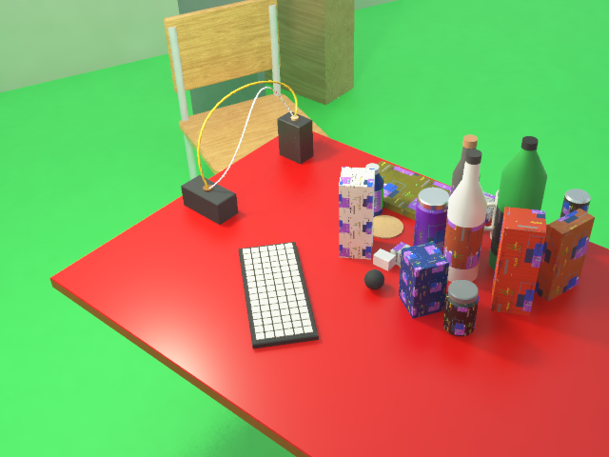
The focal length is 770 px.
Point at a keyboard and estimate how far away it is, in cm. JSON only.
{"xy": [276, 295], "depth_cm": 158.6}
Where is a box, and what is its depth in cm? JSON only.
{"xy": [563, 254], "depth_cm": 150.1}
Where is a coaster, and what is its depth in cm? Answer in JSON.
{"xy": [386, 227], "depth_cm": 177.4}
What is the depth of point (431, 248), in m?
1.51
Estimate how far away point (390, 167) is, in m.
1.95
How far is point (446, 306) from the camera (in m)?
1.47
